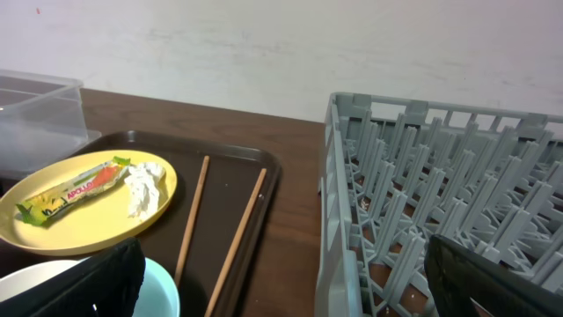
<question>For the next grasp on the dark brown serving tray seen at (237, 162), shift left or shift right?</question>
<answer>Confirmed: left.</answer>
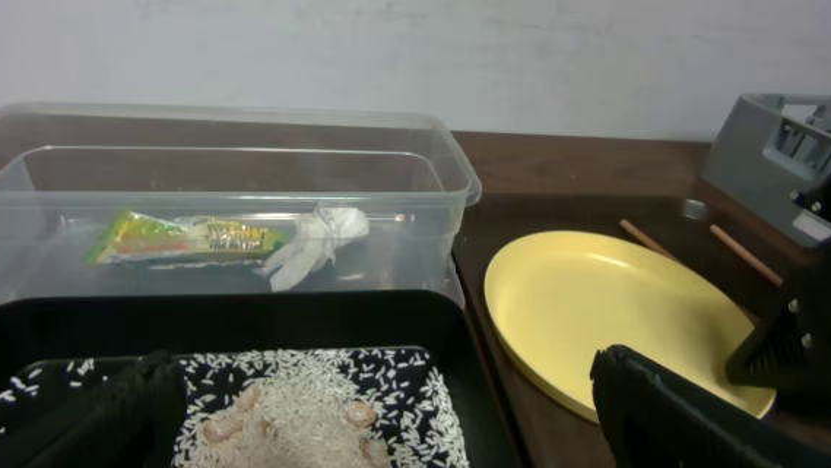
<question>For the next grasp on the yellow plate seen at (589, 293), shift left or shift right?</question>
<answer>Confirmed: right.</answer>
